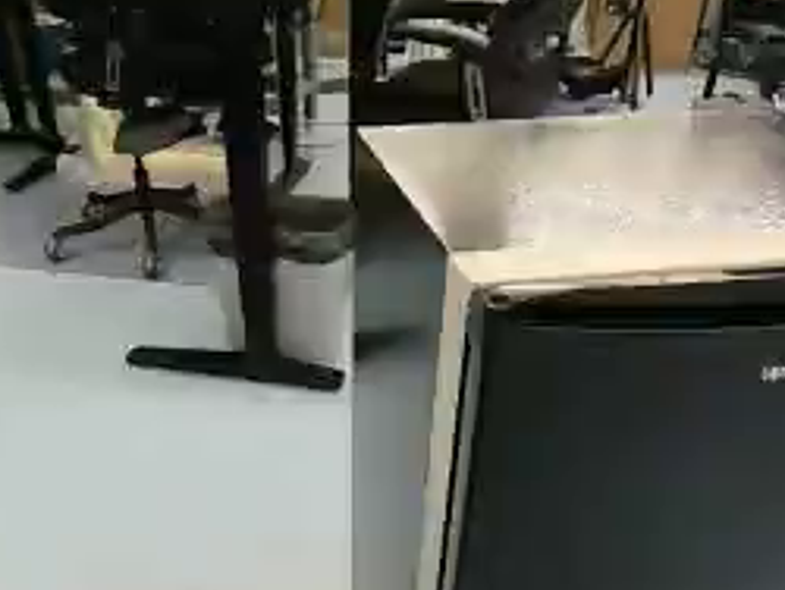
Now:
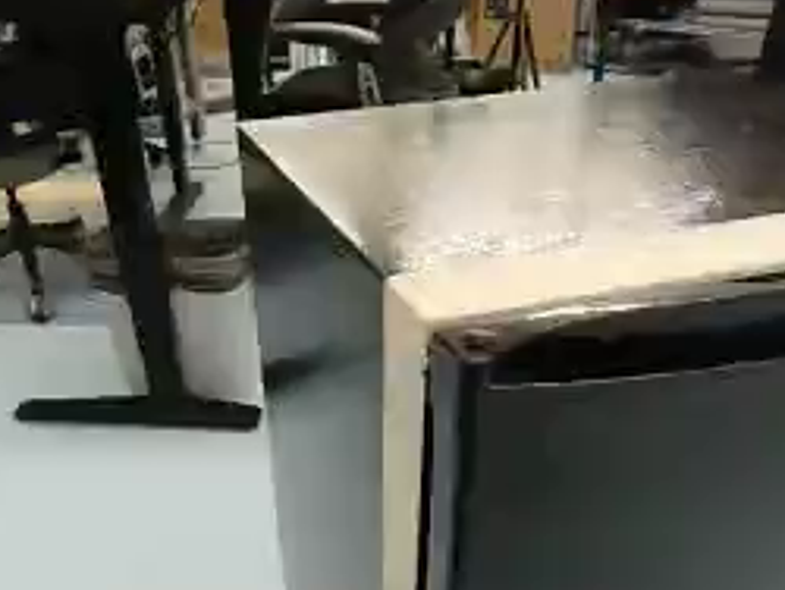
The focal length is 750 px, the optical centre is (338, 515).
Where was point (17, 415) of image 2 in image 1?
[127, 359]
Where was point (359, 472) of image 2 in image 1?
[426, 397]
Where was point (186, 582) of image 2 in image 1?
[265, 515]
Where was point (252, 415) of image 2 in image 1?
[338, 378]
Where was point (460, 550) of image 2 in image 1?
[489, 444]
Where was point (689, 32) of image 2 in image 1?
out of view
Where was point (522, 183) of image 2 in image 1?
[572, 191]
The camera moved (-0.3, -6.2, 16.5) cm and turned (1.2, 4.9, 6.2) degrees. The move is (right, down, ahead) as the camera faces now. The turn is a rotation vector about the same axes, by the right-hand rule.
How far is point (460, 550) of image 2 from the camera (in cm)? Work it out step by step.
Match in image 1: (489, 444)
Lens distortion: small
With the camera's turn undone = (489, 444) rotated by (-1.2, -4.9, -6.2) degrees = (416, 448)
Parallax in y = 448 - 550 = -102 px
Pixels from centre = 448 - 515 = -67 px
Depth = (focal length * move down - pixels from centre * move ahead) / parallax = (750 * (-6.2) - (-67) * 16.5) / (-102) = (-4650 - (-1105.5)) / (-102) = -3544.5 / (-102) = 34.8 cm
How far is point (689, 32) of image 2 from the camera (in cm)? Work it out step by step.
Match in image 1: out of view, so can't triangulate
Depth by eye ~ 425.2 cm
